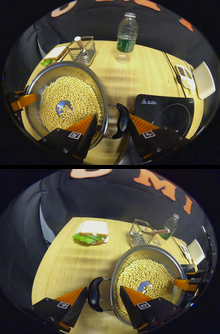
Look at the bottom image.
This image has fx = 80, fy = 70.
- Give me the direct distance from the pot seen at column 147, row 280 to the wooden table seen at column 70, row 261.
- 26.1 cm
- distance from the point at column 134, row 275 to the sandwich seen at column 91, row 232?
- 21.6 cm
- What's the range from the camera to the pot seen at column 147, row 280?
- 21.0 cm
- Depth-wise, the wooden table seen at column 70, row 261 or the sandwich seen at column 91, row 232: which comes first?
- the wooden table
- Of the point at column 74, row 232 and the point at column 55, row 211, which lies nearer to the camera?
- the point at column 74, row 232
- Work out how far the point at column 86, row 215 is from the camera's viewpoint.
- 47.4 cm
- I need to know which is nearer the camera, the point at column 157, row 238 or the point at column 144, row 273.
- the point at column 144, row 273
